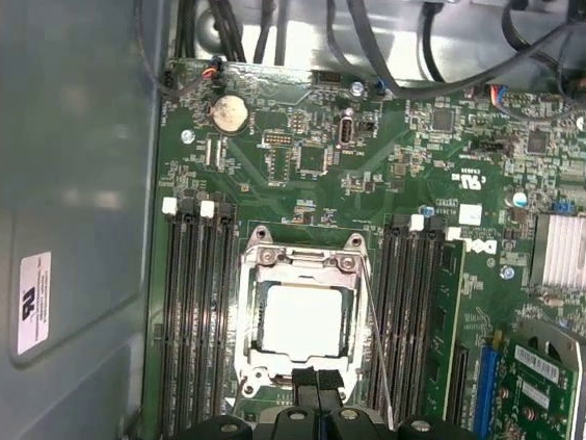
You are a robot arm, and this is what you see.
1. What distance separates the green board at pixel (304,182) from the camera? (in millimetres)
245 millimetres
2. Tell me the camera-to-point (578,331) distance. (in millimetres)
252 millimetres
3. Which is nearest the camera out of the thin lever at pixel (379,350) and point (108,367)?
Point (108,367)
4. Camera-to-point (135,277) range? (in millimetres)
227 millimetres
